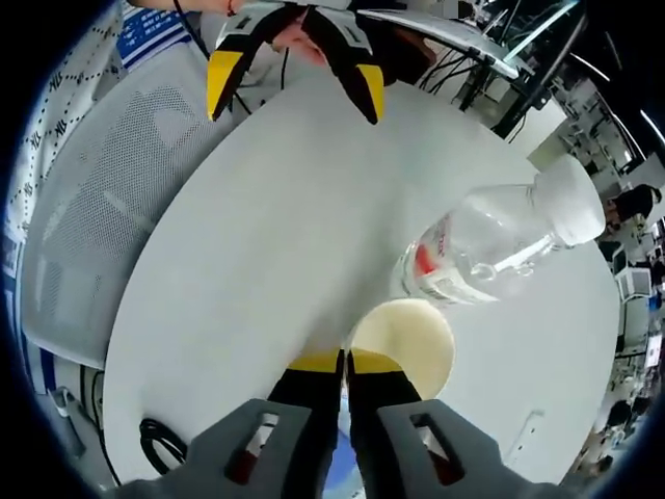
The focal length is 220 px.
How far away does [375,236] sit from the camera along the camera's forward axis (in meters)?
0.213

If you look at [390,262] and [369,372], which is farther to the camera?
[390,262]

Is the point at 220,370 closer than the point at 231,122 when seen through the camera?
Yes

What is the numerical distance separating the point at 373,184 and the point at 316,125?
117mm

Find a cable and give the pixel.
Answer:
(166, 442)

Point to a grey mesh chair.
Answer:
(94,209)

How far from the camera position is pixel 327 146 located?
0.794 ft

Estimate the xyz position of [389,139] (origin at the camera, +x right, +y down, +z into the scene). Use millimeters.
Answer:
(60, -148, 256)

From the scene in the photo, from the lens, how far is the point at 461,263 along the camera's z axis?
91 millimetres

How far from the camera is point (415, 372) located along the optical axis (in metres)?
0.103

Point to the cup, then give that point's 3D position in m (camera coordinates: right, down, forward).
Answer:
(403, 343), at (0.033, 0.050, 0.109)

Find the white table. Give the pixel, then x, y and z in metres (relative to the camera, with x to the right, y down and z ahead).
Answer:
(280,239), at (-0.060, -0.013, 0.203)

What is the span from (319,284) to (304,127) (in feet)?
0.661

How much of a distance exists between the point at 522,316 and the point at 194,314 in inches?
14.83

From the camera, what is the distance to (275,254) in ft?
0.650

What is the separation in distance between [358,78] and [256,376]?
0.814 feet

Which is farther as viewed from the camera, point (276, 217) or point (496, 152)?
point (496, 152)

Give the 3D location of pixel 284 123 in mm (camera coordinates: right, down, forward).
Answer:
(-79, -174, 250)

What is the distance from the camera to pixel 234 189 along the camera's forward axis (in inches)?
8.41

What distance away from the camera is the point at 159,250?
0.184 m

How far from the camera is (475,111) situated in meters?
1.426
